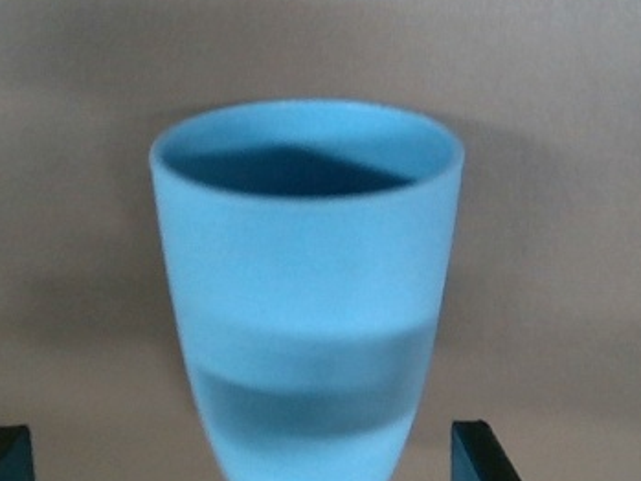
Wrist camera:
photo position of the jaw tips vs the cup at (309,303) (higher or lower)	Lower.
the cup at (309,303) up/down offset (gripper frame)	Up: 29 mm.
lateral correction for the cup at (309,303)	Right.
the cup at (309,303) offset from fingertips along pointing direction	13 mm.
